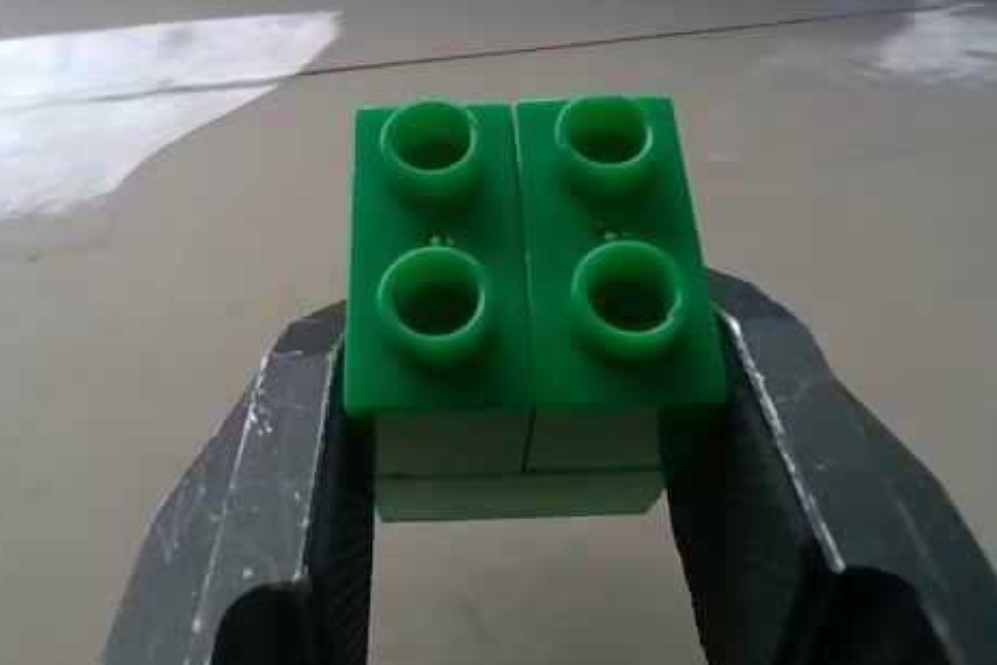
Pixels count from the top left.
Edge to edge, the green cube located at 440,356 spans 1.5 cm.
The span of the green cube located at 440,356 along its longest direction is 3.5 cm.
